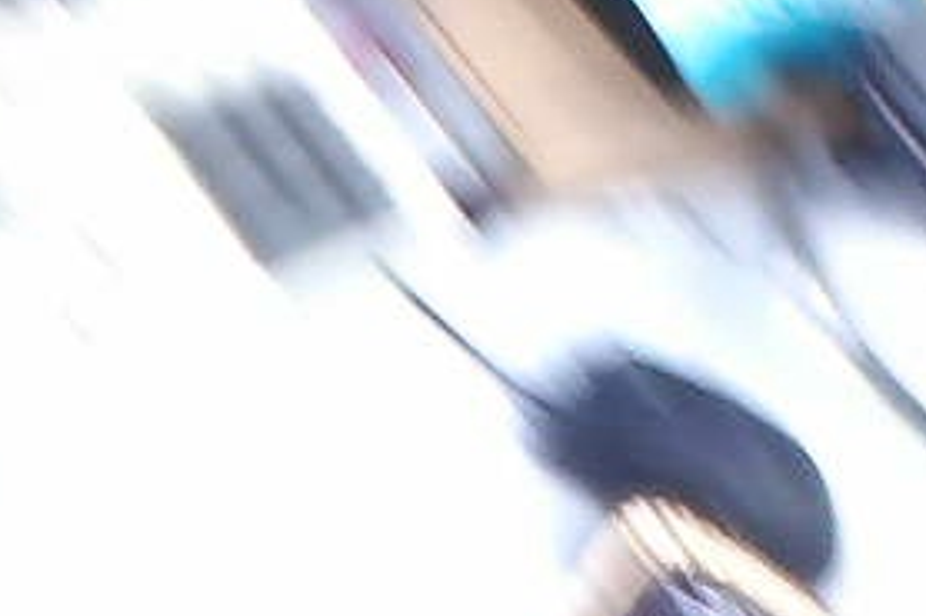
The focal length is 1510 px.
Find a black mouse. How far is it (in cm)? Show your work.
Location: (637, 427)
Opposite edges: (544, 400), (830, 511)
Apparent size = sqrt((830 - 544)**2 + (511 - 400)**2) = 307 px
Physical size ~ 10.2 cm
Distance from the camera = focal length * physical size / apparent size = 1510 * 10.2 / 307 = 50.2 cm
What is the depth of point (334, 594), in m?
0.435
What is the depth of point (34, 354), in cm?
41.2
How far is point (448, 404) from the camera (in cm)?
50.3
